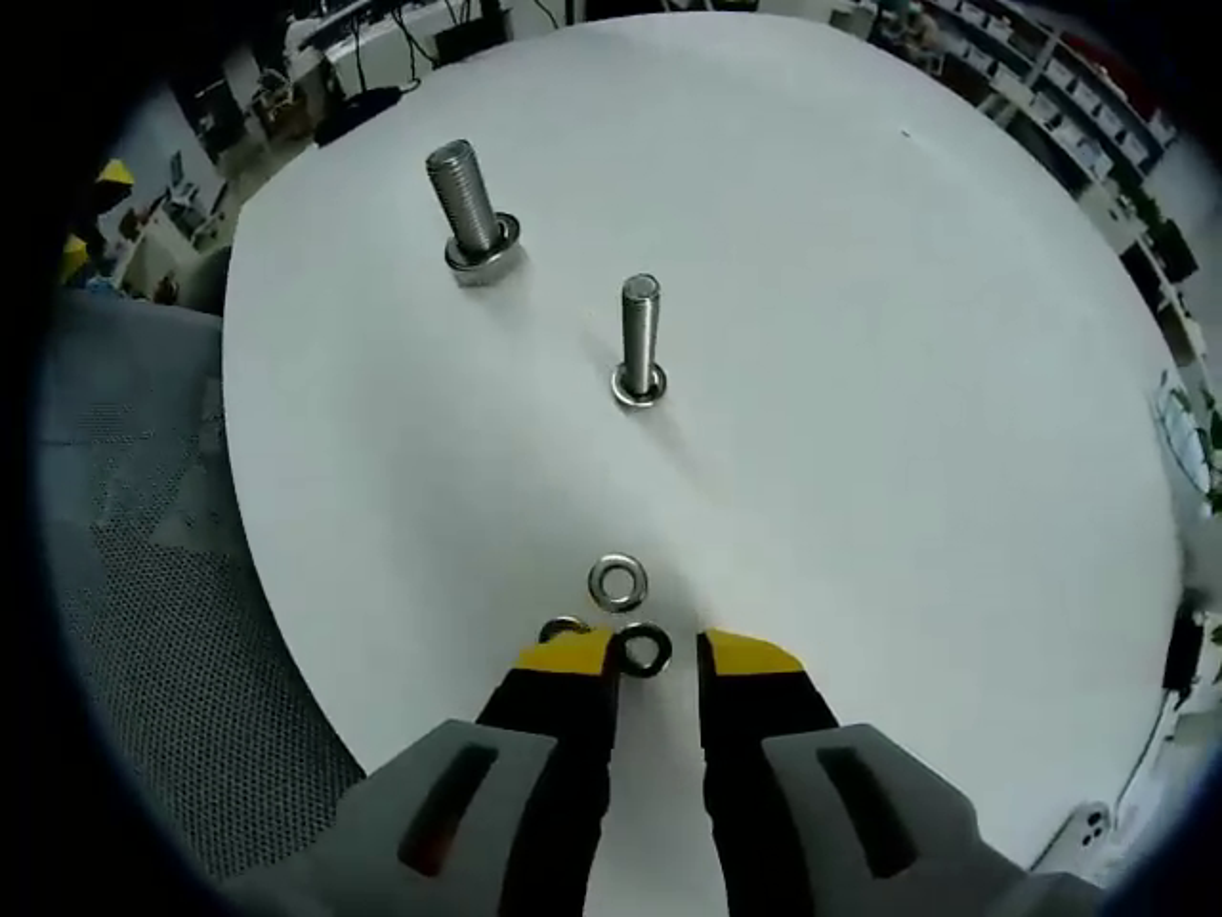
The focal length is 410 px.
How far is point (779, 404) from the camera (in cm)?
14.8
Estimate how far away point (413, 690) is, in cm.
11.5
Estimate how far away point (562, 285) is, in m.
0.162
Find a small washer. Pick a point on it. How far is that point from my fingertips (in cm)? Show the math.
Where the fingertips would meet: pixel (675, 622), depth ≈ 12.8 cm
Small washer: pixel (617, 562), depth ≈ 13.1 cm
Forward = object depth - fingertip depth = 13.1 - 12.8 = 0.3 cm
Right of the fingertips ≈ -1.9 cm
Down from the fingertips ≈ -2.1 cm
Straight-line distance = sqrt(forward^2 + right^2 + down^2) = sqrt(0.3^2 + (-1.9)^2 + (-2.1)^2) = 2.8 cm
